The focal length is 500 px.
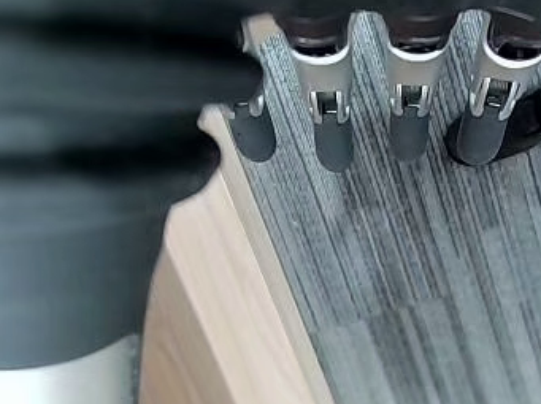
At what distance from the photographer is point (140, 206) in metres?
0.06

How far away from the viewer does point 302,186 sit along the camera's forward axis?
0.61 meters

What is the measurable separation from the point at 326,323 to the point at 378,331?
0.07 metres

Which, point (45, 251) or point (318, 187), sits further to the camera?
point (318, 187)

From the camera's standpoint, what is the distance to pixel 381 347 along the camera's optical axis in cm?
60.6

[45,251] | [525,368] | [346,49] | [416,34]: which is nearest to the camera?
[45,251]

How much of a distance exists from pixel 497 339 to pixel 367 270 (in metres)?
0.18

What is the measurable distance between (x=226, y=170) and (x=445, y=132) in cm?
25.1

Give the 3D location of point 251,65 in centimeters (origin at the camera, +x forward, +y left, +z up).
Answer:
(7.8, 0.3, 2.0)

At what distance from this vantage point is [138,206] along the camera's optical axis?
0.06 metres

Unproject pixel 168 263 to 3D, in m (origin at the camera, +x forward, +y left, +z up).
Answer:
(0.584, 0.117, -0.072)

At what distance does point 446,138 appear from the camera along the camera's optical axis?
556mm

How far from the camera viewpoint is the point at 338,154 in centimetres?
18.9

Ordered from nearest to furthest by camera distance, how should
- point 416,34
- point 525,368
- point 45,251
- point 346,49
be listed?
1. point 45,251
2. point 416,34
3. point 346,49
4. point 525,368

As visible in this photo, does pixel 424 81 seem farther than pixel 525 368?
No

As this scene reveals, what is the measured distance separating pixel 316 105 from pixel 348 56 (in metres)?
0.02

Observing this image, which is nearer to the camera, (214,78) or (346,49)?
(214,78)

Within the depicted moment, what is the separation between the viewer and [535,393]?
0.56 m

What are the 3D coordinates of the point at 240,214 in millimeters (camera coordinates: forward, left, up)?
(568, 34, -15)

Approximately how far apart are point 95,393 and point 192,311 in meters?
0.53

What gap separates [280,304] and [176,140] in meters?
0.53

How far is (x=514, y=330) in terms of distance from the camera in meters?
0.56

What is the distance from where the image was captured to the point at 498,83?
0.437 ft
